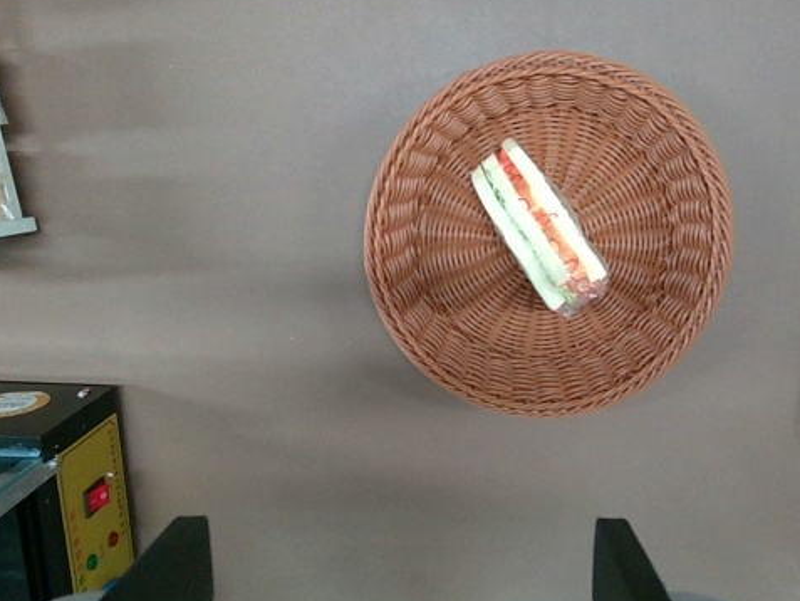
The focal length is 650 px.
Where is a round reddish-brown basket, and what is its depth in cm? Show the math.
Position in the image: (636, 167)
Edges: (467, 399), (632, 69)
Size in the image = √((632 - 467)² + (399 - 69)²) = 369 px
Actual size ≈ 29.2 cm
Depth = focal length × actual size / size in the image = 650 × 29.2 / 369 = 51.4 cm
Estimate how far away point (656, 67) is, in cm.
53.7
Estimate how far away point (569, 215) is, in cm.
47.8
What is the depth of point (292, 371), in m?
0.615
